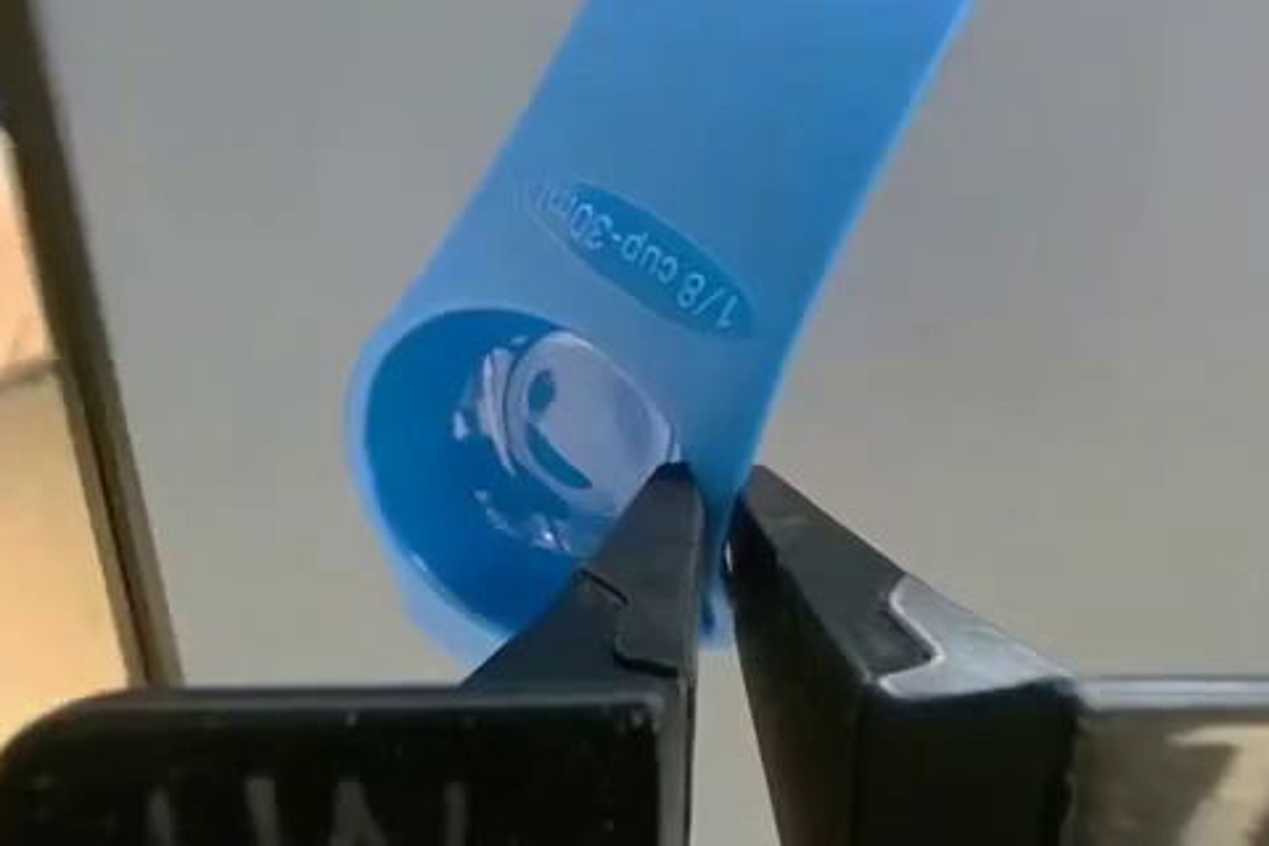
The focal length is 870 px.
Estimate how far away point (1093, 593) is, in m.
0.184
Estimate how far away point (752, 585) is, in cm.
8.8
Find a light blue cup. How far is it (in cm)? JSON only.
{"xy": [765, 48], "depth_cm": 8.2}
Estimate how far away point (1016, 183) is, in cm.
17.1
